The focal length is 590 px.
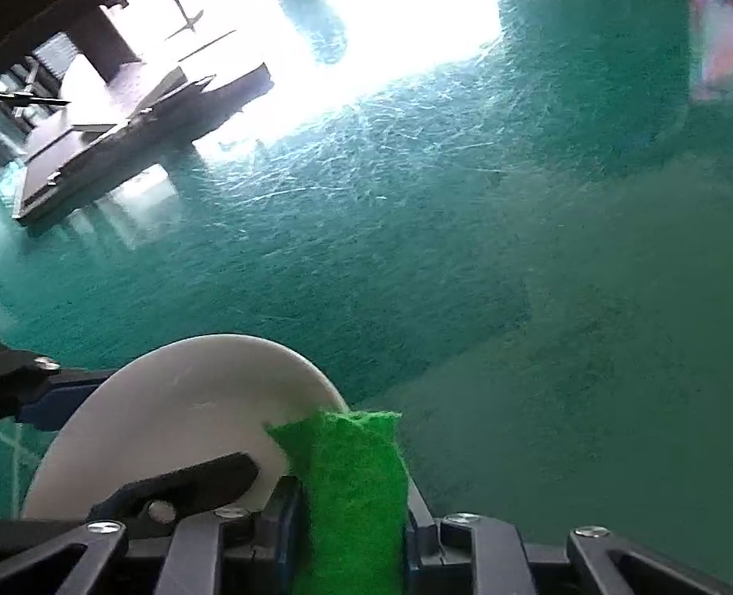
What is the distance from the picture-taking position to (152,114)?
39.7 cm

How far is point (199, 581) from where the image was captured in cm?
6.9

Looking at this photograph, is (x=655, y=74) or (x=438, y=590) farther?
(x=655, y=74)

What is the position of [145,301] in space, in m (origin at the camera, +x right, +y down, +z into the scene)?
(-0.112, 0.000, 0.282)

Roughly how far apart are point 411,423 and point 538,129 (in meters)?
0.16

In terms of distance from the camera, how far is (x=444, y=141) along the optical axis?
0.928 ft

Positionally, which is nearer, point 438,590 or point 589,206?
point 438,590

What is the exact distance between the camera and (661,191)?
21.9cm

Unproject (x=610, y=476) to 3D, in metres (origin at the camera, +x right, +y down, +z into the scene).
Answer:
(0.073, 0.052, 0.157)

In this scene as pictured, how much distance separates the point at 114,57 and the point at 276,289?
0.35 m

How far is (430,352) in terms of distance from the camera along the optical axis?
0.679 ft

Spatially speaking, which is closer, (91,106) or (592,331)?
(592,331)

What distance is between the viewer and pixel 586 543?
0.270ft

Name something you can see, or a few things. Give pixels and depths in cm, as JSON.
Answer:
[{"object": "bowl", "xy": [193, 401], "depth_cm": 16.9}]

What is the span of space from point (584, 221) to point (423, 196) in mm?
74

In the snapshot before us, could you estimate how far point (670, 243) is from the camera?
20.2 cm

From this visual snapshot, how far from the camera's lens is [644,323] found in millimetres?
185

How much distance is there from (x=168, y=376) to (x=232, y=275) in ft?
0.35
